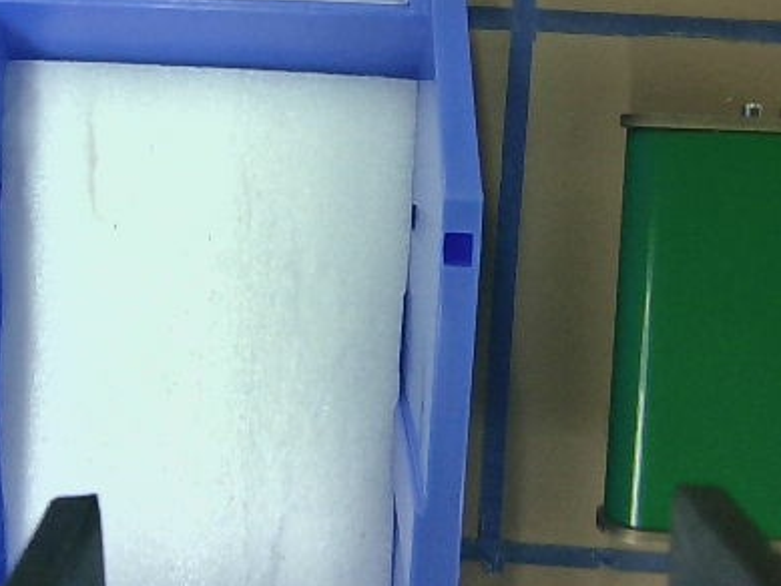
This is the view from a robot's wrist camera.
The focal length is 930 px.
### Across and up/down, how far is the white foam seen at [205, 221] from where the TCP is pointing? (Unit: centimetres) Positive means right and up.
-5.6, 1.4

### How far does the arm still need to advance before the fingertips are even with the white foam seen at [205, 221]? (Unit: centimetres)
22.8

